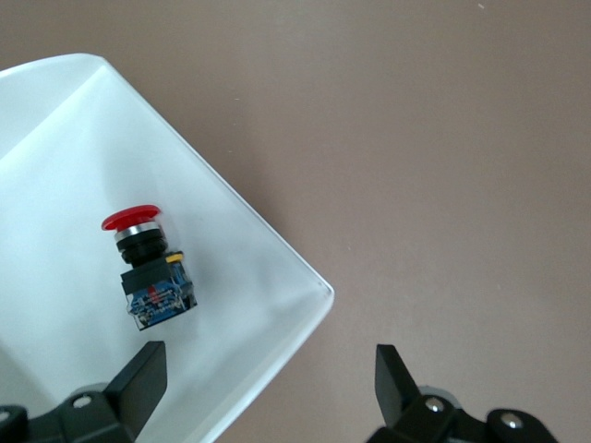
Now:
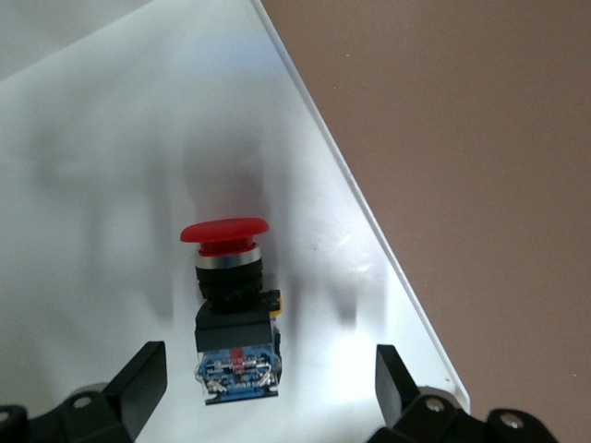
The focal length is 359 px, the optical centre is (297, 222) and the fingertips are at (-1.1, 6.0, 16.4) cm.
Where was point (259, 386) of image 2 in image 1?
[171, 308]
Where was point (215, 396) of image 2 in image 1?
[146, 324]
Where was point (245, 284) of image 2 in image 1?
[147, 244]
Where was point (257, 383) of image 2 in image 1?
[169, 307]
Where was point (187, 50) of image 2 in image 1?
[86, 134]
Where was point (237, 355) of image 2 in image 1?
[151, 291]
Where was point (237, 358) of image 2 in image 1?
[152, 292]
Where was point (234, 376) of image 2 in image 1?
[152, 305]
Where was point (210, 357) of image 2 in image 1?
[134, 297]
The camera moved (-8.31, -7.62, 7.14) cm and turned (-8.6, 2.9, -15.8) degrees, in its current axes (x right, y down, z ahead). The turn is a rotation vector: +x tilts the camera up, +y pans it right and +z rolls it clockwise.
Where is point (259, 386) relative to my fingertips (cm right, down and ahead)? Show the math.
Match in image 1: (171, 308)
Lens distortion: small
Corrected for the turn = (171, 308) rotated by (8.6, -2.9, 15.8) degrees = (141, 215)
Shift in y = 215 - 386 = -171 px
Pixels from centre = 215 - 222 = -7 px
Depth = (focal length * move down - pixels from centre * move ahead) / shift = (359 * (-7.62) - (-7) * 7.14) / (-171) = (-2735.58 - (-49.98)) / (-171) = -2685.6 / (-171) = 15.7 cm
Right of the camera = (x - centre x) * depth / focal length = (259 - 297) * 15.7 / 359 = -1.7 cm
Down from the camera = (y - centre y) * depth / focal length = (386 - 222) * 15.7 / 359 = 7.2 cm
From the fingertips = (right, down, depth) - fingertips = (-1.7, 7.2, 15.7) - (-1.1, 6.0, 16.4) = (-0.6, 1.2, -0.7) cm
Would the fingertips close on that exact spot? maybe
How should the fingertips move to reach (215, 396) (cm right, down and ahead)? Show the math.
Match in image 1: (146, 324)
Lens distortion: small
Corrected for the turn = (146, 324) rotated by (8.6, -2.9, 15.8) degrees = (113, 223)
Shift in y = 223 - 396 = -173 px
Pixels from centre = 223 - 222 = 1 px
Depth = (focal length * move down - pixels from centre * move ahead) / shift = (359 * (-7.62) - 1 * 7.14) / (-173) = (-2735.58 - 7.14) / (-173) = -2742.72 / (-173) = 15.9 cm
Right of the camera = (x - centre x) * depth / focal length = (215 - 297) * 15.9 / 359 = -3.6 cm
Down from the camera = (y - centre y) * depth / focal length = (396 - 222) * 15.9 / 359 = 7.7 cm
From the fingertips = (right, down, depth) - fingertips = (-3.6, 7.7, 15.9) - (-1.1, 6.0, 16.4) = (-2.5, 1.7, -0.5) cm
Would the fingertips close on that exact spot? maybe
